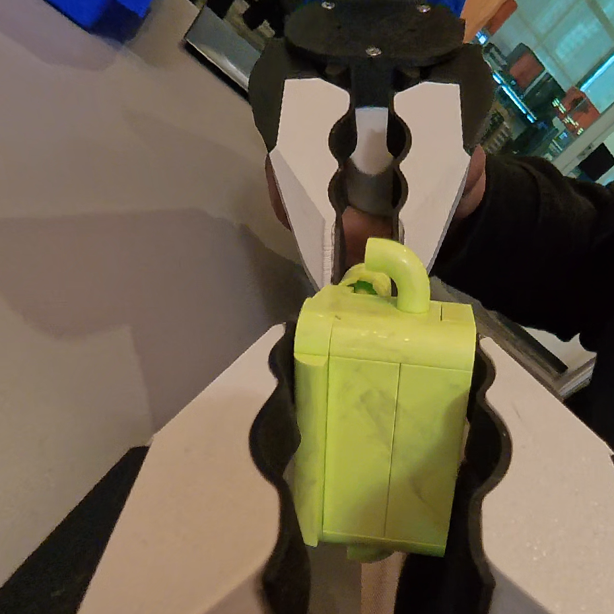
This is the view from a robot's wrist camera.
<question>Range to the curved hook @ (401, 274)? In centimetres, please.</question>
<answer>12.4 cm.</answer>
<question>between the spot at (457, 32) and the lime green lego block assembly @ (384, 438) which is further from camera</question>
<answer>The spot at (457, 32).</answer>
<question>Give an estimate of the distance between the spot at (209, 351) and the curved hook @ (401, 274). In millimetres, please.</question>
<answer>117 mm.</answer>
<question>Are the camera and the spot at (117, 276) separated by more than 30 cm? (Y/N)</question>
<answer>N.</answer>
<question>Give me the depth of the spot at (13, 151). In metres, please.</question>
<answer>0.233 m.</answer>
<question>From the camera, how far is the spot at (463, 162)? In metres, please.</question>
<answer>0.182 m.</answer>
